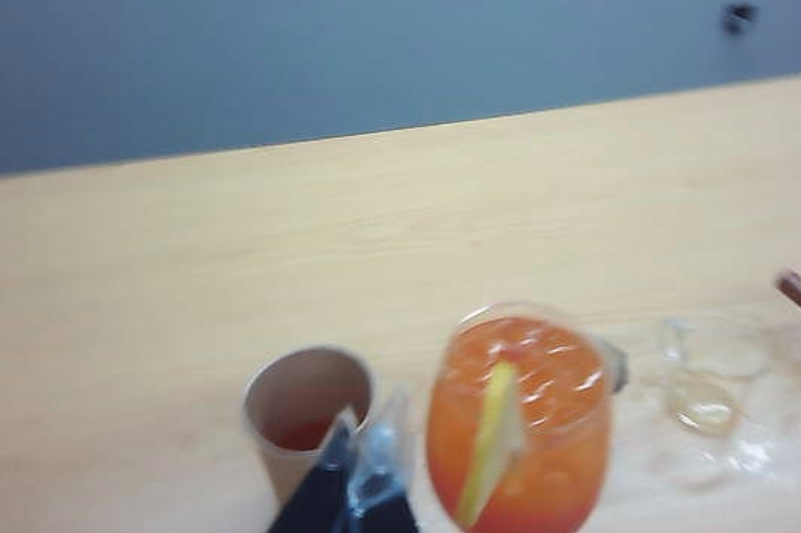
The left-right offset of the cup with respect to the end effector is 7 cm to the left.
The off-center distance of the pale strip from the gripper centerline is 3 cm to the right.
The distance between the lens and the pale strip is 24 cm.
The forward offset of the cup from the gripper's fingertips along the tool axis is 24 cm.
